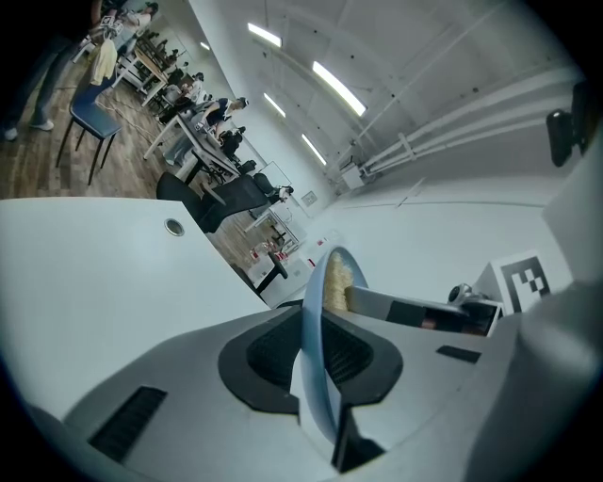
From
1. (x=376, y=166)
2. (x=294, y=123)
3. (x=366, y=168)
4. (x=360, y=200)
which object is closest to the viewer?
(x=376, y=166)

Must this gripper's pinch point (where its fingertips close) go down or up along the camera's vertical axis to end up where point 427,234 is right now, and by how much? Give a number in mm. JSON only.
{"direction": "up", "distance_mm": 89}

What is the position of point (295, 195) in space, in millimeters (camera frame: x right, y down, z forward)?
(-385, -1731, 5391)

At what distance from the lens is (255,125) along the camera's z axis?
14.816ft

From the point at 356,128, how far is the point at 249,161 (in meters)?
3.95

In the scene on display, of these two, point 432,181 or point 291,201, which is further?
point 291,201

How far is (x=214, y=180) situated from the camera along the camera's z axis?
3049mm

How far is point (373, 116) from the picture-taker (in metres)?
2.23

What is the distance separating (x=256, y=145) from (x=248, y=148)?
13.84 inches

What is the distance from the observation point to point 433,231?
0.82m

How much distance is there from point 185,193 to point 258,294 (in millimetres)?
1042

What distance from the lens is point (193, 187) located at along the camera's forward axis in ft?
6.60

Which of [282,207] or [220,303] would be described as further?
[282,207]

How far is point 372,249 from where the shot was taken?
47.69 inches

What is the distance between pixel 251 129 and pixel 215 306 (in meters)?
6.43

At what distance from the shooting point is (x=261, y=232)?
388.7cm

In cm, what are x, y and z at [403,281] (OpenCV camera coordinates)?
(56.9, 23.9, 71.7)

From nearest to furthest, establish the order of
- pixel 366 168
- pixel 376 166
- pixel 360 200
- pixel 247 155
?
pixel 376 166, pixel 366 168, pixel 360 200, pixel 247 155

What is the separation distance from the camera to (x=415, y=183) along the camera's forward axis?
1701 millimetres

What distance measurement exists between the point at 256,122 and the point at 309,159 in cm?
258.7

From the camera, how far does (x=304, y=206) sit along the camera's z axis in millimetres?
5530

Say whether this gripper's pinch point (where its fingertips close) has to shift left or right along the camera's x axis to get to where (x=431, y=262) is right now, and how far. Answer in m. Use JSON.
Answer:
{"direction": "right", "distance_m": 0.721}

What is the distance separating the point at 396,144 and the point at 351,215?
136.0 centimetres

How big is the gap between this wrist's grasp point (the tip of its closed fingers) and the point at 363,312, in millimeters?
51

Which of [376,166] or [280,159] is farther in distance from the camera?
[280,159]

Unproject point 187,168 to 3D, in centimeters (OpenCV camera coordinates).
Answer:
(-129.9, -79.8, 122.2)

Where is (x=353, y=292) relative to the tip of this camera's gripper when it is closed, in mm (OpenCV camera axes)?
(38, -3, 18)
